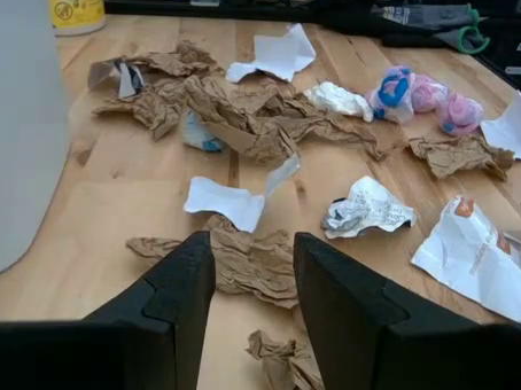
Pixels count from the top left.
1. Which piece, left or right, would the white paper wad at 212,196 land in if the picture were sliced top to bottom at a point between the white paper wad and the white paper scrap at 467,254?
Left.
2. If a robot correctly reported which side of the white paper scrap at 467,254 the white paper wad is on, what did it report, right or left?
Left.
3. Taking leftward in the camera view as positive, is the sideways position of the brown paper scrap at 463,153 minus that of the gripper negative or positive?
Negative.
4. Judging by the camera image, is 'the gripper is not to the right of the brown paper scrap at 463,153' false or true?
True.
